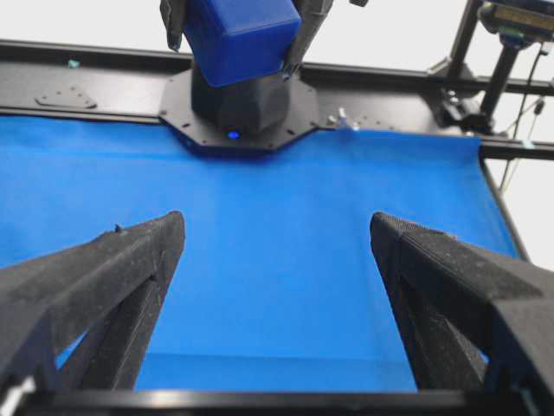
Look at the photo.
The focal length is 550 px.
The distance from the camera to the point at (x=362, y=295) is 537 millimeters.
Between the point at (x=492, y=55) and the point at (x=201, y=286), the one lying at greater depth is the point at (x=492, y=55).
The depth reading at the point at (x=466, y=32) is 776 millimeters.
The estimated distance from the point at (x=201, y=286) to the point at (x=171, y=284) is 28 millimeters.
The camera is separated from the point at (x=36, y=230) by 559 millimeters.
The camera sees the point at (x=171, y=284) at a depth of 527 millimeters.
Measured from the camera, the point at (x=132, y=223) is 578 millimeters away.
